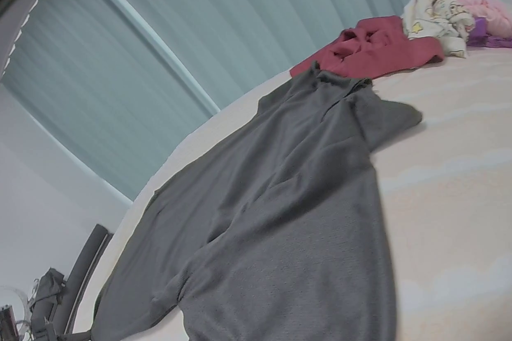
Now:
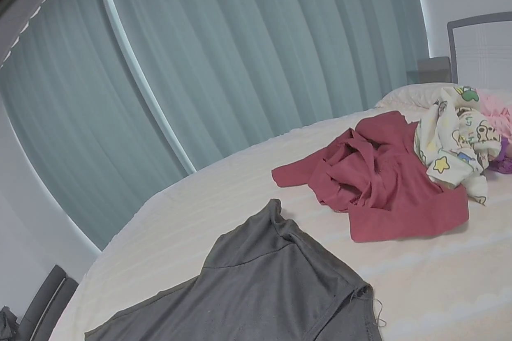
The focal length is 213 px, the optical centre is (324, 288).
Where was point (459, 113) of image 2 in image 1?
[434, 0]
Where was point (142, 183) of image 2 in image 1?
[169, 133]
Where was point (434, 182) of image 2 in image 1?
[412, 39]
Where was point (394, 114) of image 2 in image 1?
[392, 16]
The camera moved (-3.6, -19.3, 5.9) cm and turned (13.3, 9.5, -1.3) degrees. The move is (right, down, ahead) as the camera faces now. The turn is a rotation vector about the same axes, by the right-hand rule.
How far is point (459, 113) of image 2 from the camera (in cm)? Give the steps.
Match in image 1: (434, 0)
Lens distortion: too large to triangulate
Depth by eye ≈ 24.1 cm
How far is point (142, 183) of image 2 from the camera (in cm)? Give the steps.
Match in image 1: (169, 133)
Lens distortion: too large to triangulate
Depth by eye ≈ 127.7 cm
